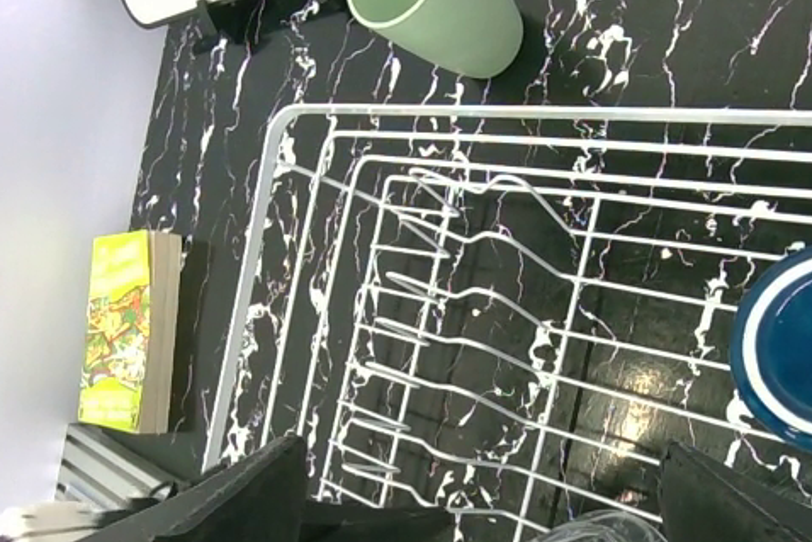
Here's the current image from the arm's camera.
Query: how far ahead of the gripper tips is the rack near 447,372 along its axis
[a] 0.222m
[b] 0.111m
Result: [a]
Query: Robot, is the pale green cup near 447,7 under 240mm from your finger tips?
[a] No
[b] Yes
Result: [a]
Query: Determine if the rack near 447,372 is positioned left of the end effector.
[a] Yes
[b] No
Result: [a]
